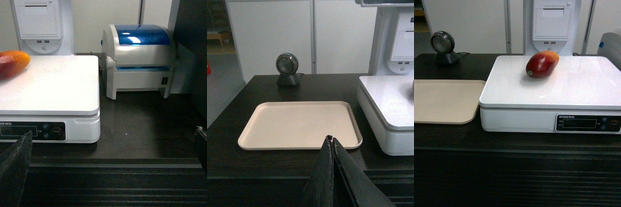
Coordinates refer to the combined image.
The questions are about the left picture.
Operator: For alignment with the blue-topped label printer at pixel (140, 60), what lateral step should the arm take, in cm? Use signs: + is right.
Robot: 10.4
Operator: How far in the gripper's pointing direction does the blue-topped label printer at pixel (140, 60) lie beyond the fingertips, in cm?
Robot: 38.4
